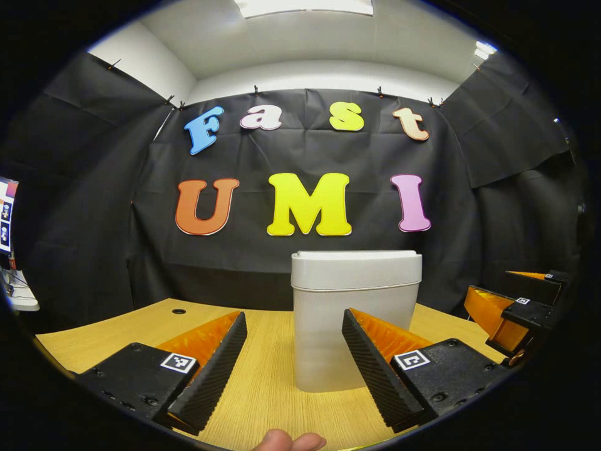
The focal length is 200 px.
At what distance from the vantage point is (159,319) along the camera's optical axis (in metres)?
0.479

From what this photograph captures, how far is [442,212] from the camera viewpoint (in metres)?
0.790

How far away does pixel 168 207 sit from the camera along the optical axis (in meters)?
0.815

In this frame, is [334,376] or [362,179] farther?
[362,179]

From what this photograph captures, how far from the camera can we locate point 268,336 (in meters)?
0.502

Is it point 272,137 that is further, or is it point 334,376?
point 272,137

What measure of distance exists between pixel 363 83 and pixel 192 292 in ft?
5.665

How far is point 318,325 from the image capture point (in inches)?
9.25

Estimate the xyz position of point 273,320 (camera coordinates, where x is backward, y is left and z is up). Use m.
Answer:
(-0.639, 0.096, -0.386)

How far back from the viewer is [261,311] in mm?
735

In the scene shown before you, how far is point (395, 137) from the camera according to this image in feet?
2.844

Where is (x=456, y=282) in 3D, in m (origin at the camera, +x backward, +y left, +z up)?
(-0.734, -0.782, -0.317)

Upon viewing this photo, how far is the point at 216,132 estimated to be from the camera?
0.911 metres

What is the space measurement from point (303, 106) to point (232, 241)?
88.4cm

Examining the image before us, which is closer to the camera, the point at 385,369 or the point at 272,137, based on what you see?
the point at 385,369

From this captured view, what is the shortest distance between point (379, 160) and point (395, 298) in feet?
2.749

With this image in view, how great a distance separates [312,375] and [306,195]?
0.745 meters

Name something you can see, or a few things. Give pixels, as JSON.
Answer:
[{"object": "desk", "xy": [273, 388]}]
